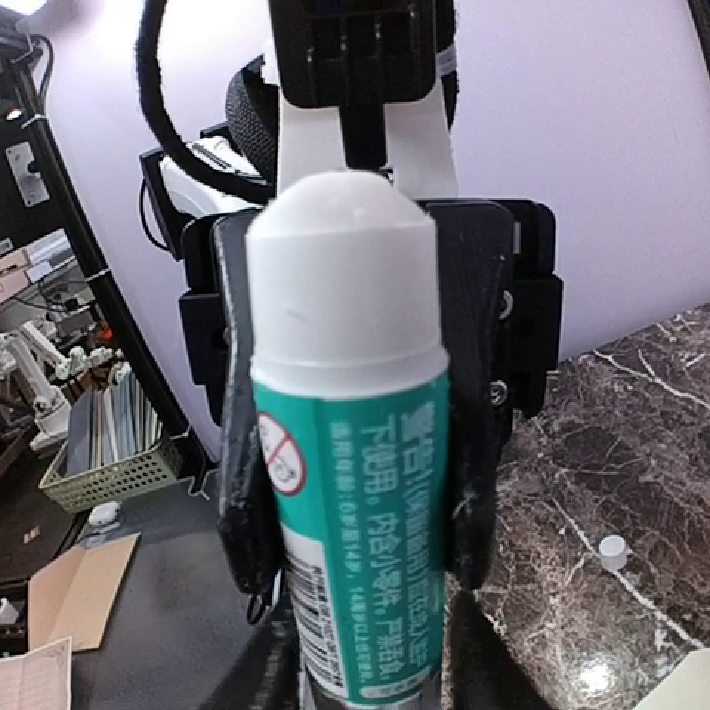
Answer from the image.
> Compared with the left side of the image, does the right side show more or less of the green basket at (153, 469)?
less
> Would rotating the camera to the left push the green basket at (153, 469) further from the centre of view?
no
